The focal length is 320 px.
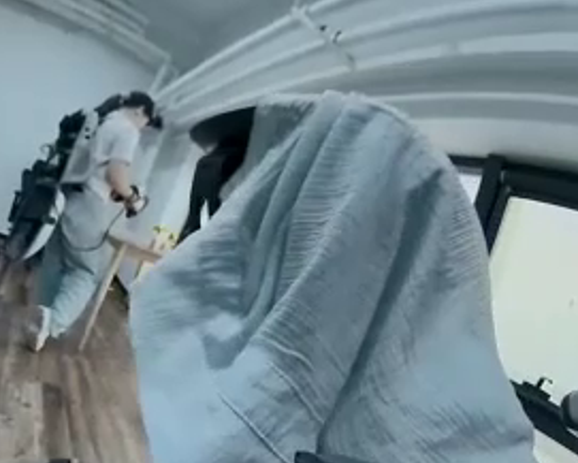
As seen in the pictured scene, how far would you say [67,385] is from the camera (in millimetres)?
1145

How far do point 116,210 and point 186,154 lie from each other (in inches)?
67.38

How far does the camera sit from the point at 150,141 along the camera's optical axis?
3660 mm

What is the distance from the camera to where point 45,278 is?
58.09 inches

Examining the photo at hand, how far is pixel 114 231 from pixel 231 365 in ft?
5.81

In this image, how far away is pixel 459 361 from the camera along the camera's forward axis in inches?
6.92

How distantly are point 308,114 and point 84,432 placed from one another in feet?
4.49

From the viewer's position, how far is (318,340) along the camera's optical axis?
6.22 inches

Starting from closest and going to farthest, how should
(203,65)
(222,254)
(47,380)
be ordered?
(222,254), (47,380), (203,65)

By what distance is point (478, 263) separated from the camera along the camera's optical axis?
0.21 m

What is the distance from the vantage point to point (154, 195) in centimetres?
338.3

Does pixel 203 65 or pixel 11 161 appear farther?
pixel 11 161

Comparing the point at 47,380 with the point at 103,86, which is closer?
the point at 47,380

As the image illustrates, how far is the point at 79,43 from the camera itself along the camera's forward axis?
10.088ft

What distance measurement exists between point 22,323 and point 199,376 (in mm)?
2062

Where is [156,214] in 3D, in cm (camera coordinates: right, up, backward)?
(-133.8, 21.3, -317.7)

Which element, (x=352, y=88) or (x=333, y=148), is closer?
(x=333, y=148)

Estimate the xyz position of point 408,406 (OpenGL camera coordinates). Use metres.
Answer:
(0.068, -0.087, -0.159)

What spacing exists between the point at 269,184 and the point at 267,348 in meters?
0.10

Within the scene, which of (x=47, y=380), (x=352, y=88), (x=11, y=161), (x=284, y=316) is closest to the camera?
(x=284, y=316)

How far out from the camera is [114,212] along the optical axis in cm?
161.0

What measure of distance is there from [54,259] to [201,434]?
187.4cm

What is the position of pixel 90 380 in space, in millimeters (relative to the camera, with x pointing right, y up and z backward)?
(-974, -744, -1291)
